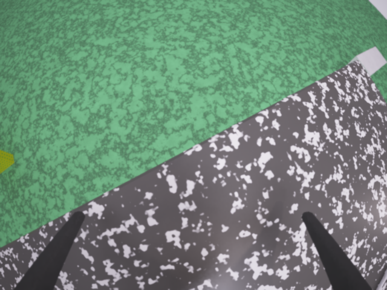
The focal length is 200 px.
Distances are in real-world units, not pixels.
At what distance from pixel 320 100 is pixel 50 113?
4.742 feet

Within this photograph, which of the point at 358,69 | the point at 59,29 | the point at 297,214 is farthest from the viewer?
the point at 59,29

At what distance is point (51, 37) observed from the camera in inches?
50.71

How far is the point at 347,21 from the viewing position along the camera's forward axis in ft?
5.231

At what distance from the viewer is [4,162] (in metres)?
0.914

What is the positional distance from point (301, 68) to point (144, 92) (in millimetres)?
1143

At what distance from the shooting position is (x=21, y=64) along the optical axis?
1.207m

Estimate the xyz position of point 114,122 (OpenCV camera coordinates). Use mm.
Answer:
(-458, -128, 1097)

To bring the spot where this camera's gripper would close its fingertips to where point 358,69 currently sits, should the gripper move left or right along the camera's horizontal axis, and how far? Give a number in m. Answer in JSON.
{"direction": "right", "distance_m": 0.163}

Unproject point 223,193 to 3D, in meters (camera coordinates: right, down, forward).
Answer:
(0.016, 0.026, 0.105)

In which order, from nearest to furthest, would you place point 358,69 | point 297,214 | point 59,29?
point 297,214 → point 358,69 → point 59,29

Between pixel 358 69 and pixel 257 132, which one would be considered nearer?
pixel 257 132

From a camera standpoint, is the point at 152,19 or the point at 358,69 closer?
the point at 358,69

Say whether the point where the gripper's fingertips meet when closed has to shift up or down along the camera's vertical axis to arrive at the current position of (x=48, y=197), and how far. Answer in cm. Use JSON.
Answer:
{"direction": "down", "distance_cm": 28.0}

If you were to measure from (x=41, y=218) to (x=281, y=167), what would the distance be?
133.6cm

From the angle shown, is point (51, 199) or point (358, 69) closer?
point (358, 69)

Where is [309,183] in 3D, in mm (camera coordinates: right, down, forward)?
(72, 24, 108)

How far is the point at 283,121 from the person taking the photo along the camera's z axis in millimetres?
118

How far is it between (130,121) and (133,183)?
1064 mm

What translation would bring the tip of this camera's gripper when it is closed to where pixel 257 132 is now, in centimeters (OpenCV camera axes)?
(3.8, -4.1, 3.2)

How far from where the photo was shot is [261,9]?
1.454m

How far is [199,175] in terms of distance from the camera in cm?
10.7

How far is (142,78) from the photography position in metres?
1.185

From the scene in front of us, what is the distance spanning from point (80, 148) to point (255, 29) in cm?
152.1

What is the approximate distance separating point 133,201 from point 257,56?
4.706 ft

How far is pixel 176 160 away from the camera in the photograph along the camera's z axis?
4.27 inches

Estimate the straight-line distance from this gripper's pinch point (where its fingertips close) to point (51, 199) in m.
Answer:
1.250
